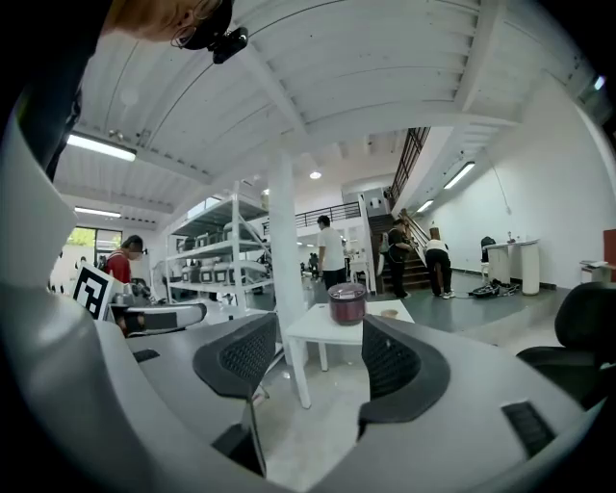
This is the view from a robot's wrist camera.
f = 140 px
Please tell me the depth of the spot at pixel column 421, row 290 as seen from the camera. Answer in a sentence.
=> As far as I can tell, the spot at pixel column 421, row 290 is 2.63 m from the camera.
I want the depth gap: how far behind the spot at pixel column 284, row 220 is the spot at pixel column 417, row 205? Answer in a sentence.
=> The camera's distance to the spot at pixel column 417, row 205 is greater than its distance to the spot at pixel column 284, row 220 by 3.00 m.
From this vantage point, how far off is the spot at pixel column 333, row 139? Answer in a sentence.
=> The distance between the lens and the spot at pixel column 333, row 139 is 1.56 m.
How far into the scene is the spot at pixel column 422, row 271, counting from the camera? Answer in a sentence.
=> The camera depth at the spot at pixel column 422, row 271 is 3.14 m.
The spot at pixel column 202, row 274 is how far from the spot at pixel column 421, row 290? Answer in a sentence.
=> The distance of the spot at pixel column 421, row 290 from the spot at pixel column 202, row 274 is about 3.91 m.
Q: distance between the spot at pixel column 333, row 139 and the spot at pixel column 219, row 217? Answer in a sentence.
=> A string stretched from the spot at pixel column 333, row 139 to the spot at pixel column 219, row 217 would measure 1.69 m.
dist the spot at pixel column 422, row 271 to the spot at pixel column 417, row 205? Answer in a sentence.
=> The spot at pixel column 422, row 271 and the spot at pixel column 417, row 205 are 2.72 m apart.
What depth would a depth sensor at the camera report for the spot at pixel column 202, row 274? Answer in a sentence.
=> The camera sees the spot at pixel column 202, row 274 at a depth of 1.60 m.
